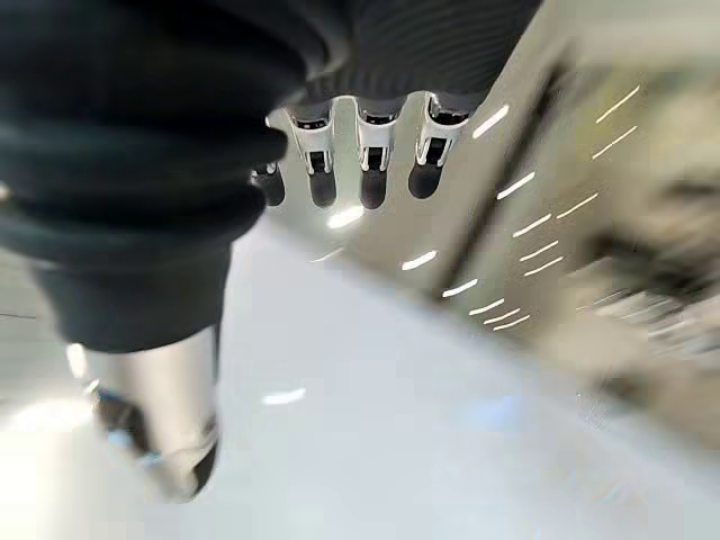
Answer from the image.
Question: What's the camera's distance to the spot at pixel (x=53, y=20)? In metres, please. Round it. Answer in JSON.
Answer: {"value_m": 0.06}

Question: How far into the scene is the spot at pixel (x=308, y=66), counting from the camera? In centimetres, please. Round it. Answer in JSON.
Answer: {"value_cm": 6}

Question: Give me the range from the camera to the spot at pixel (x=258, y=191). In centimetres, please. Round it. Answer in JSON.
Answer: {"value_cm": 7}

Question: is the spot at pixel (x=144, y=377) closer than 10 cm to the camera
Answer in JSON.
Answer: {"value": true}

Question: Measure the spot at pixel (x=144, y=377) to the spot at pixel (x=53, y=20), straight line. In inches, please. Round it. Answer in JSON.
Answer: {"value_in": 3}

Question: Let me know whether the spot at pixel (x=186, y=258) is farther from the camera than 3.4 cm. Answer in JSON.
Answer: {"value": true}

